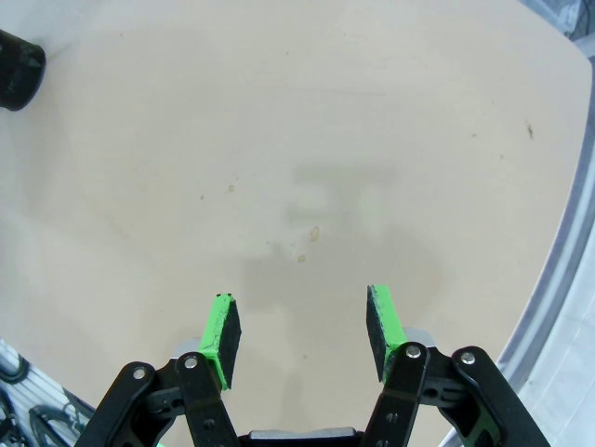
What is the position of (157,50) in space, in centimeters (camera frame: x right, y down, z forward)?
(-12.6, -16.0, 25.6)

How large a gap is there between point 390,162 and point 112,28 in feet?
0.966

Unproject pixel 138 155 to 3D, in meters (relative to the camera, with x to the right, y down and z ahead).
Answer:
(-0.138, -0.064, 0.266)

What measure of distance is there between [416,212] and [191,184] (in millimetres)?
186

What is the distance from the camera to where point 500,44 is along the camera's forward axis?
0.245 m

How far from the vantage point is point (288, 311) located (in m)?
0.277

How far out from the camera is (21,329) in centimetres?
29.1

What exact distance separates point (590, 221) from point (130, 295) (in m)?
0.530

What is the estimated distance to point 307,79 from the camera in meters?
0.256

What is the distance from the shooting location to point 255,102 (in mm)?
259

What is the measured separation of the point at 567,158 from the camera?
25.4 cm

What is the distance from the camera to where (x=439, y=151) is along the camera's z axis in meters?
0.259

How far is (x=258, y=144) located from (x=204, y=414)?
0.721 ft

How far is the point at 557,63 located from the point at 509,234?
7.53 inches

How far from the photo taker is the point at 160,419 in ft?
0.294

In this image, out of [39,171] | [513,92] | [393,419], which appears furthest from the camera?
[39,171]

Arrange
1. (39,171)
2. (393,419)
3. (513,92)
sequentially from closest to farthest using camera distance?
(393,419), (513,92), (39,171)

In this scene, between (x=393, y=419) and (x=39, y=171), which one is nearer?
(x=393, y=419)

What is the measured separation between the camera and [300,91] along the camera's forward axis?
10.14 inches

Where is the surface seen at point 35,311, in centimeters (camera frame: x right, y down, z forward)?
(-29.2, 9.1, 28.7)

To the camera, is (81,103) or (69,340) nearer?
(81,103)

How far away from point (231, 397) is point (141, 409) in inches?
9.15
